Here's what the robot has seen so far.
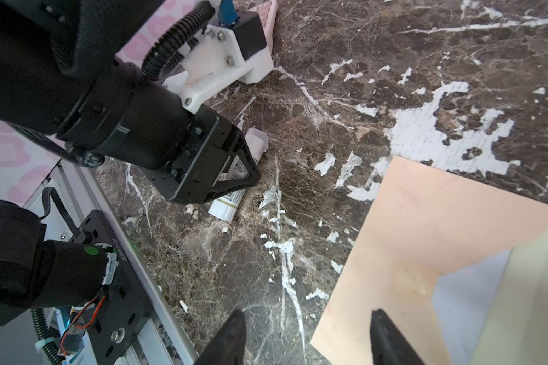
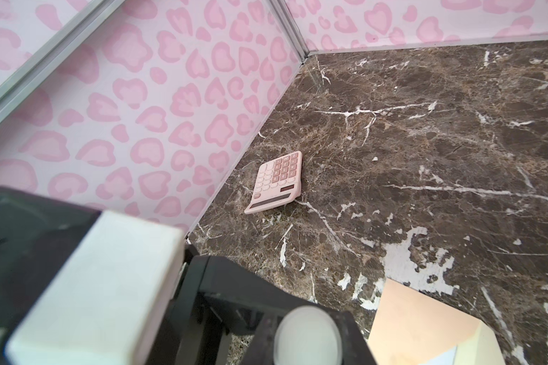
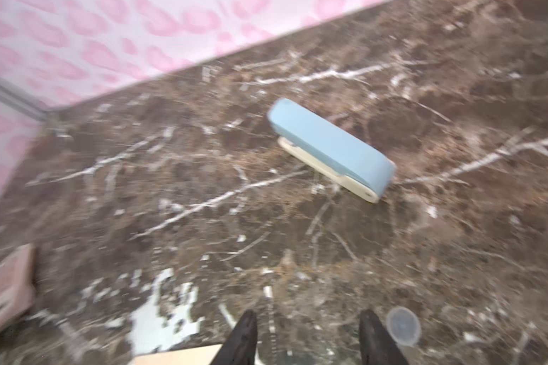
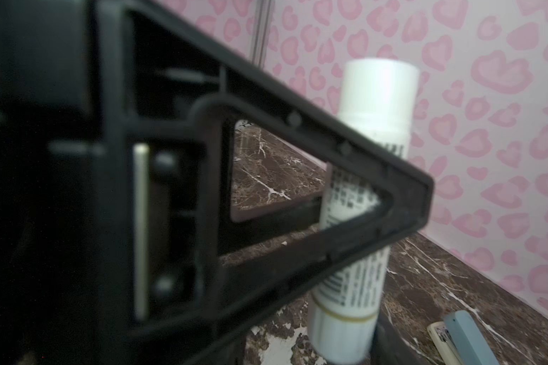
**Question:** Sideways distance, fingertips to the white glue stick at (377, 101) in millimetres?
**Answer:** Right: 21 millimeters.

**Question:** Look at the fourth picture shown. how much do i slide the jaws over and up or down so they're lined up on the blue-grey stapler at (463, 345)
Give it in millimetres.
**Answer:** Right: 232 millimeters and down: 284 millimeters.

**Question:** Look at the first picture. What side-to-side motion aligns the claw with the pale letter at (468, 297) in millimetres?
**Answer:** Right: 109 millimeters.

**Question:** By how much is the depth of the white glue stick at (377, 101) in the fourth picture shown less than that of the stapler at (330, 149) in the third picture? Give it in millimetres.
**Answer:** 175 millimeters.

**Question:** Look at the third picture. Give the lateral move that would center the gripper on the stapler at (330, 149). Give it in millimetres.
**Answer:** Right: 28 millimeters.

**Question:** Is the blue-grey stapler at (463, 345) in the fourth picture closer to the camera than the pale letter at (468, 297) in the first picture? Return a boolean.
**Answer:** False

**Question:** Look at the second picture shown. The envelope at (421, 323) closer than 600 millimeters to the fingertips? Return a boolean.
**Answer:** True

